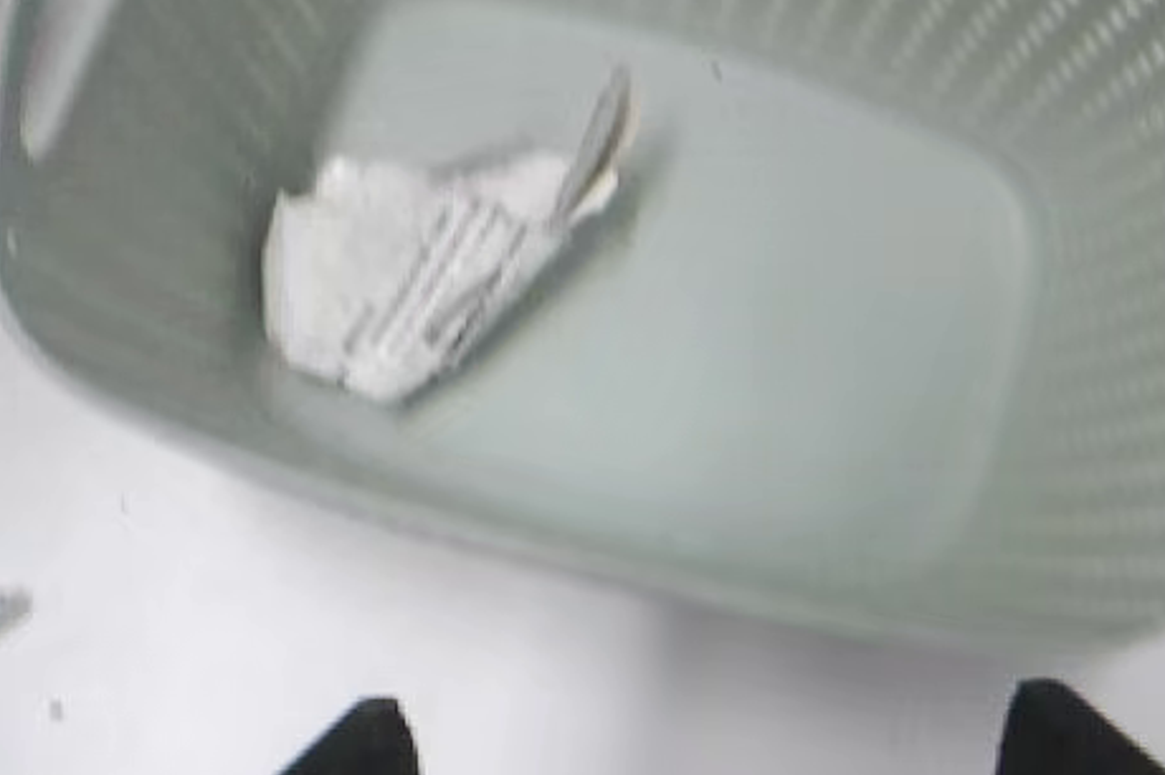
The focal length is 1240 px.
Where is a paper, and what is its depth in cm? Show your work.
Location: (429, 246)
Edge pixels: (265, 312), (609, 201)
Span in pixels = sqrt((609 - 265)**2 + (312 - 201)**2) = 361 px
Actual span ~ 7.9 cm
Depth = focal length * actual span / span in pixels = 1240 * 7.9 / 361 = 27.1 cm
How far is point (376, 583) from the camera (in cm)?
27.0
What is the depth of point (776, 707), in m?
0.283
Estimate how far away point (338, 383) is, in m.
0.267
